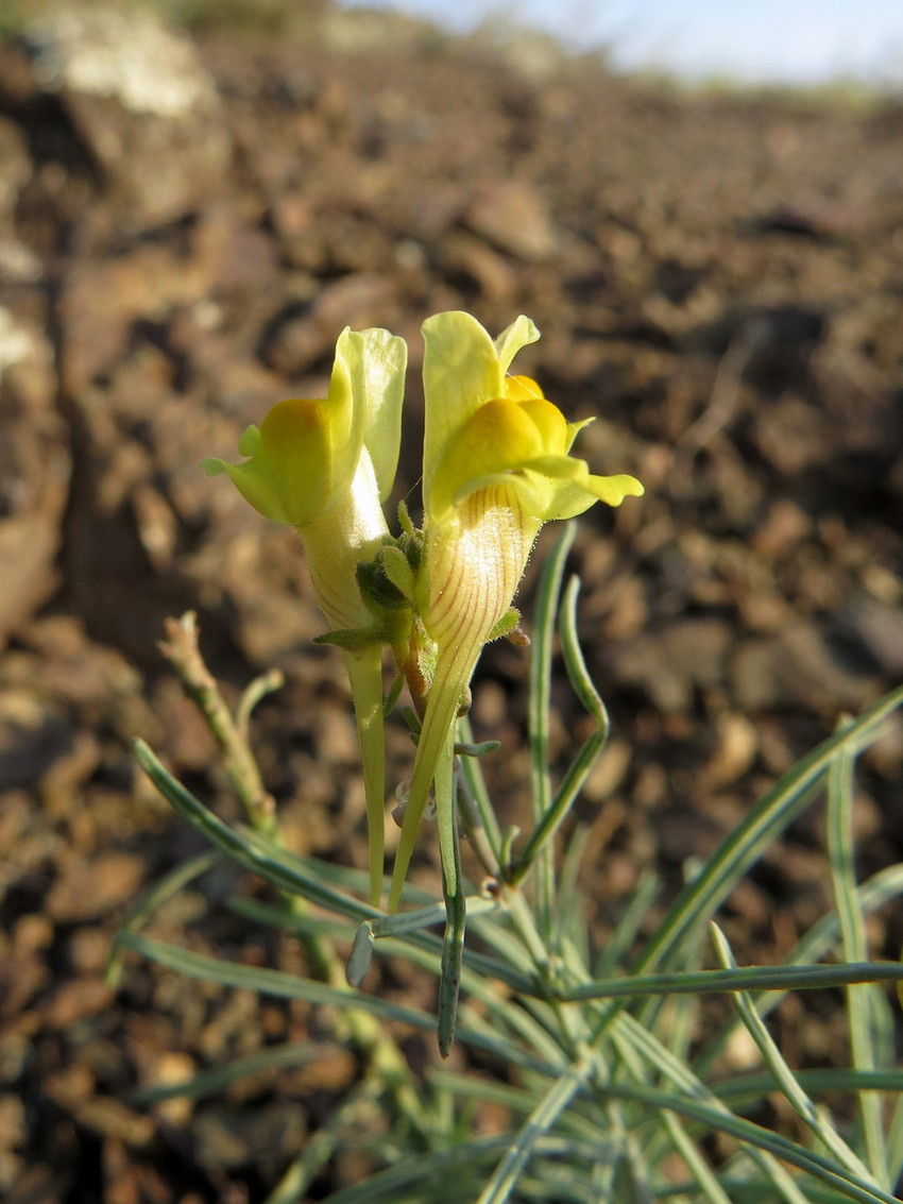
| true width of the yellow flower cluster at x=454, y=542 | 2 cm |
| width across the yellow flower at x=480, y=519 | 1 cm |
| object length the yellow flower at x=480, y=519 | 3 cm |
| depth of the yellow flower at x=480, y=519 | 7 cm |
